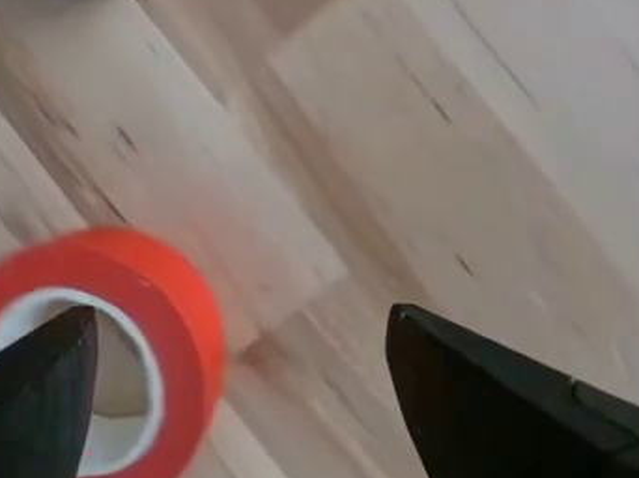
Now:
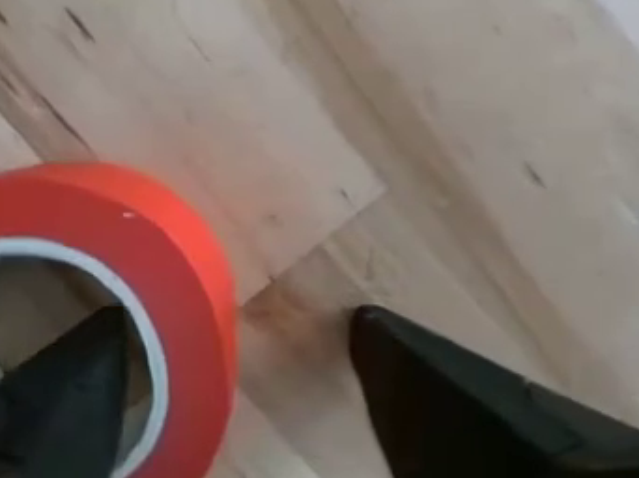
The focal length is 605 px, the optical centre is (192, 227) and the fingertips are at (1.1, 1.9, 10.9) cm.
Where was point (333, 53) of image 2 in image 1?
[311, 166]
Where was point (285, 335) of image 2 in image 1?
[272, 376]
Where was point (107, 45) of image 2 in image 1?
[146, 154]
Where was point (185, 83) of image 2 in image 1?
[201, 183]
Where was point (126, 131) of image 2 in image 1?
[157, 216]
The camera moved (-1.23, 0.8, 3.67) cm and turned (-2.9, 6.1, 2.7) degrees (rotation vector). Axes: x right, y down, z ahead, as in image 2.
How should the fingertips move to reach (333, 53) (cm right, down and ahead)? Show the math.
Same point in image 1: (311, 166)
Lens distortion: small
Corrected for the turn = (311, 166) rotated by (2.9, -6.1, -2.7) degrees = (242, 132)
Shift in x = 242 - 333 = -91 px
Pixels from centre = 242 - 192 = 50 px
Depth = (focal length * move right - pixels from centre * move ahead) / shift = (605 * (-1.23) - 50 * 3.67) / (-91) = (-744.15 - 183.5) / (-91) = -927.65 / (-91) = 10.2 cm
Right of the camera = (x - centre x) * depth / focal length = (333 - 192) * 10.2 / 605 = 2.4 cm
Down from the camera = (y - centre y) * depth / focal length = (53 - 227) * 10.2 / 605 = -2.9 cm
From the fingertips = (right, down, depth) - fingertips = (2.4, -2.9, 10.2) - (1.1, 1.9, 10.9) = (1.3, -4.8, -0.7) cm
Between the fingers? no
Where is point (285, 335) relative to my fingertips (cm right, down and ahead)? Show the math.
Same point in image 1: (272, 376)
Lens distortion: small
Corrected for the turn = (272, 376) rotated by (2.9, -6.1, -2.7) degrees = (213, 340)
Shift in x = 213 - 285 = -72 px
Pixels from centre = 213 - 192 = 21 px
Depth = (focal length * move right - pixels from centre * move ahead) / shift = (605 * (-1.23) - 21 * 3.67) / (-72) = (-744.15 - 77.07) / (-72) = -821.22 / (-72) = 11.4 cm
Right of the camera = (x - centre x) * depth / focal length = (285 - 192) * 11.4 / 605 = 1.8 cm
Down from the camera = (y - centre y) * depth / focal length = (335 - 227) * 11.4 / 605 = 2.0 cm
From the fingertips = (right, down, depth) - fingertips = (1.8, 2.0, 11.4) - (1.1, 1.9, 10.9) = (0.7, 0.1, 0.5) cm
Between the fingers? yes
